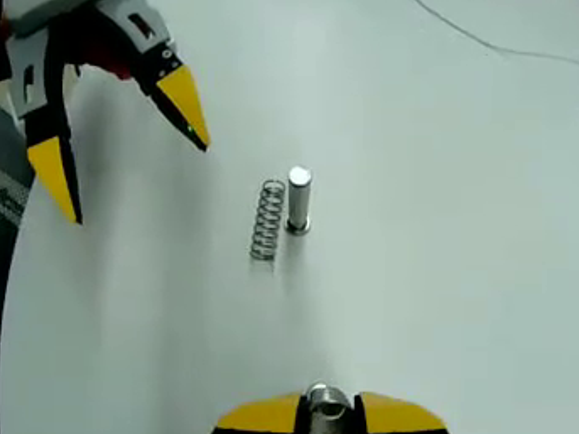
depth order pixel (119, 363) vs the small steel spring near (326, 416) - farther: pixel (119, 363)
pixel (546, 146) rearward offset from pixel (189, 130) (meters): 0.090
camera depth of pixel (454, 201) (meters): 0.242
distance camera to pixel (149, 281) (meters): 0.215
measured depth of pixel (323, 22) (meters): 0.341
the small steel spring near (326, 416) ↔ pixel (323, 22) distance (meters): 0.363
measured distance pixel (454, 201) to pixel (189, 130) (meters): 0.188
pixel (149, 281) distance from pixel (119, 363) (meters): 0.058
